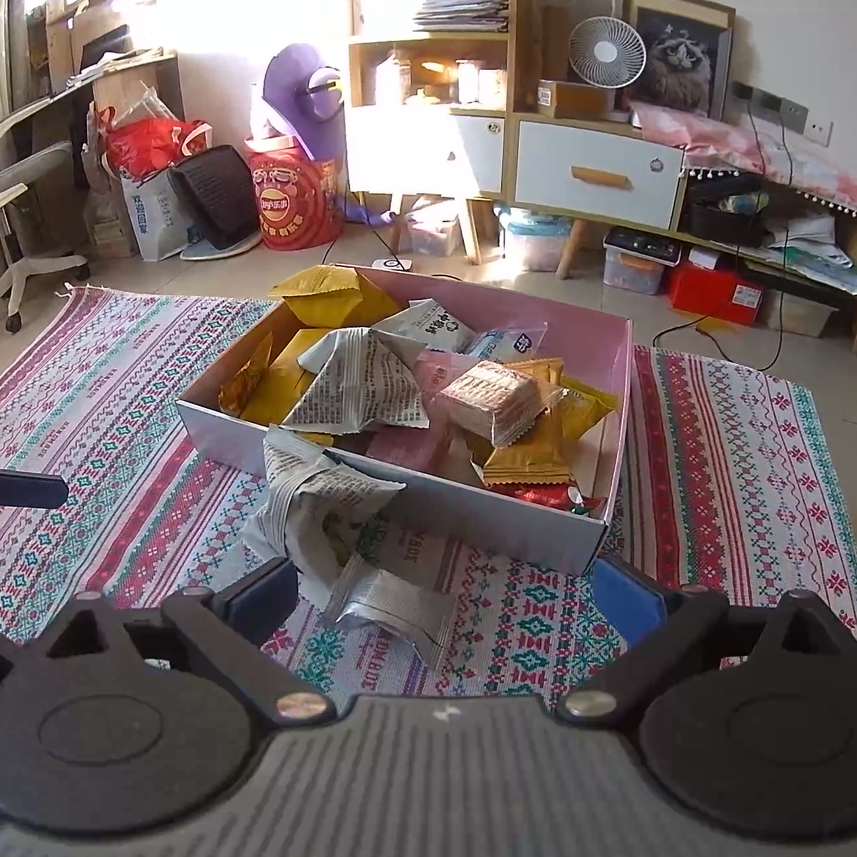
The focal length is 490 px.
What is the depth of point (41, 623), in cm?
20.5
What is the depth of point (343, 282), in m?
0.311
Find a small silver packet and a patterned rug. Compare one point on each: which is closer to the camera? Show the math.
Small silver packet: pixel (366, 593), depth ≈ 20.8 cm
Patterned rug: pixel (729, 498), depth ≈ 27.6 cm
Comparison: 20.8 < 27.6
Answer: small silver packet
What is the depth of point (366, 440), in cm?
25.8
